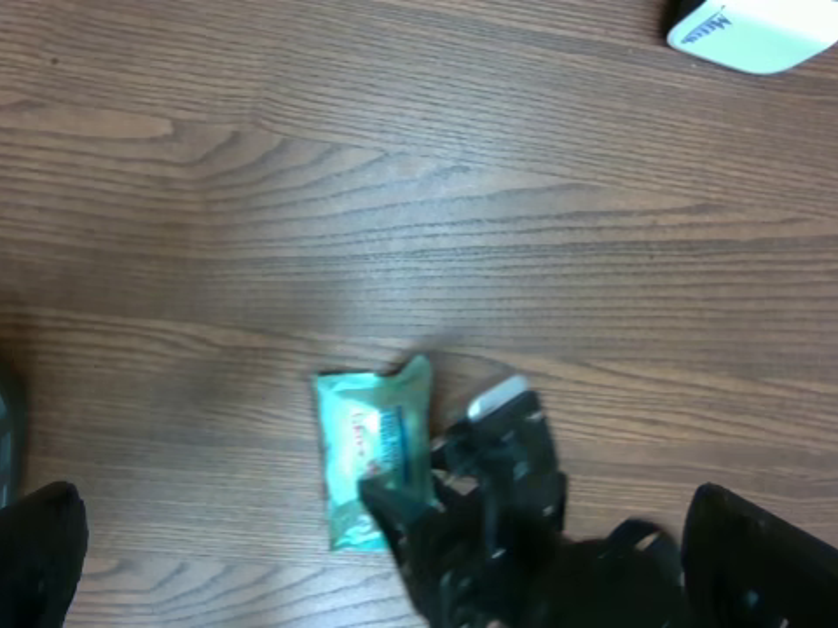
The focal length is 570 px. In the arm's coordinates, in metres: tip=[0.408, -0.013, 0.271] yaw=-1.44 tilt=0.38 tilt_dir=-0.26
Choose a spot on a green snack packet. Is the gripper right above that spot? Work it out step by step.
Green snack packet: pixel (370, 403)
Spot straight below the gripper: (310, 322)
Gap right in the image ≈ 0.037 m
Gap up in the image ≈ -0.049 m
Image right, in the arm's axes = (cos(yaw), sin(yaw)) = (cos(-1.44), sin(-1.44)) = (0.130, -0.991)
Image up, in the arm's axes = (-sin(yaw), cos(yaw)) = (0.991, 0.130)
Move = gap right × image right + gap up × image up = 0.037 × (0.130, -0.991) + (-0.049) × (0.991, 0.130) = (-0.044, -0.043) m
Goal = tip + move = (0.408, -0.013) + (-0.044, -0.043) = (0.364, -0.056) m
Length of the move = √((-0.044)² + (-0.043)²) = 0.062 m
Lined up (within 0.02 m)? 0.062 ≥ 0.02, so no
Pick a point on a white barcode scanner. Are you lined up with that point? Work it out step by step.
White barcode scanner: pixel (760, 35)
Spot straight below the gripper: (310, 322)
Gap right in the image ≈ 0.268 m
Gap up in the image ≈ 0.180 m
Image right, in the arm's axes = (cos(yaw), sin(yaw)) = (cos(-1.44), sin(-1.44)) = (0.130, -0.991)
Image up, in the arm's axes = (-sin(yaw), cos(yaw)) = (0.991, 0.130)
Move = gap right × image right + gap up × image up = 0.268 × (0.130, -0.991) + 0.180 × (0.991, 0.130) = (0.213, -0.242) m
Goal = tip + move = (0.408, -0.013) + (0.213, -0.242) = (0.621, -0.255) m
Length of the move = √(0.213² + (-0.242)²) = 0.322 m
Lined up (within 0.02 m)? 0.322 ≥ 0.02, so no
